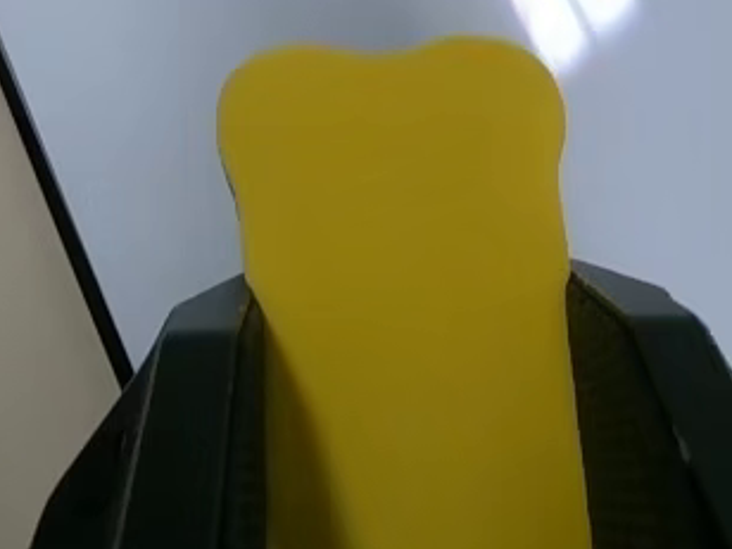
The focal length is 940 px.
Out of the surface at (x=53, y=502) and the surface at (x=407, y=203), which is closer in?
The surface at (x=53, y=502).
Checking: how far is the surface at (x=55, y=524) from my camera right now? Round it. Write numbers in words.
Six centimetres.
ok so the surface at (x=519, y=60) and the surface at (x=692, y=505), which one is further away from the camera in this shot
The surface at (x=519, y=60).
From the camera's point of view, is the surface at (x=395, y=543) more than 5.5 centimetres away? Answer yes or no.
Yes.
